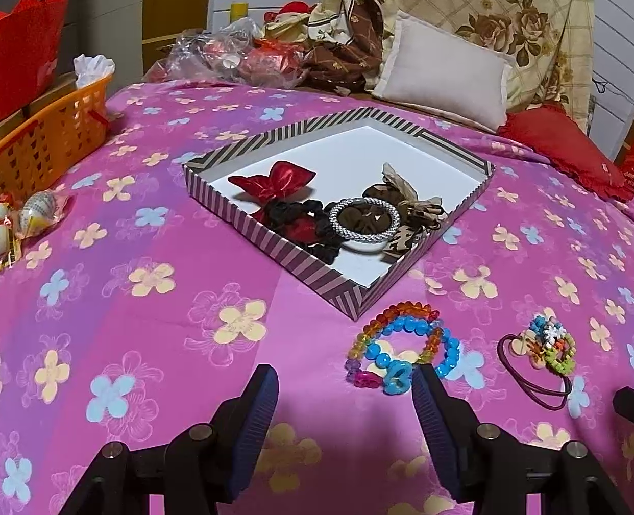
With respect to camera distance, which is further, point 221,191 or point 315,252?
point 221,191

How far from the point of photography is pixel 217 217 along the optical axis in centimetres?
29.0

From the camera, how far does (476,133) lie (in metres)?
0.566

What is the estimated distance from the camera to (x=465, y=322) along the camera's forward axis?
0.730ft

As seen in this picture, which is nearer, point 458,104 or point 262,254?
point 262,254

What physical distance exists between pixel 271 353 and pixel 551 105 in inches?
44.14

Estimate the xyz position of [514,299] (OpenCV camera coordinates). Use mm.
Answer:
(180, 35, 245)

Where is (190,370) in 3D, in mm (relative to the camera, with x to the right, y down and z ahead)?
(-82, 69, 179)

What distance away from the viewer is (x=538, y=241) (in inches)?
12.63

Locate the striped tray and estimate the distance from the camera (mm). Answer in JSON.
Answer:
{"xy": [274, 247], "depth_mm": 233}

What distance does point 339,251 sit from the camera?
0.867 feet

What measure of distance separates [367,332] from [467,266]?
138 mm

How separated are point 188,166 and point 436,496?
0.341 m

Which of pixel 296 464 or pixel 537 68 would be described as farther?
pixel 537 68

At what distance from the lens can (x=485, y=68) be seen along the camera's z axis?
0.759m

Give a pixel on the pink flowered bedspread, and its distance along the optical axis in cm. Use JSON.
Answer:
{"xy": [152, 316], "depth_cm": 20.5}

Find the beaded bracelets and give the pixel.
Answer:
(402, 346)

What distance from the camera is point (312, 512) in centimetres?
12.3

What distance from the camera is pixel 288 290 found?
23.3 centimetres

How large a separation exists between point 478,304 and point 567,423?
0.129 m
